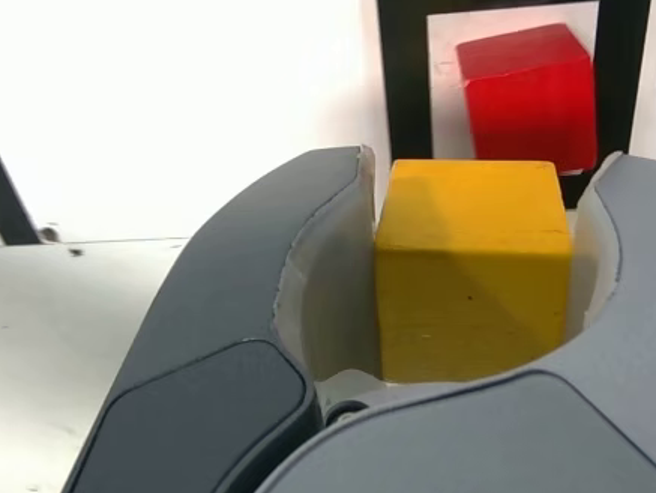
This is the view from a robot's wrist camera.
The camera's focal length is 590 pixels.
how much farther point (5, 266) is than point (275, 54) (cm)	8.0
closer one (point (321, 146), point (57, 412))	point (321, 146)
range to point (59, 111) (cm)	24.8
point (68, 117) observed depth (cm)	24.9
point (59, 111) → point (5, 266) length (cm)	9.8
point (101, 29) distance from viewpoint (cm)	22.5
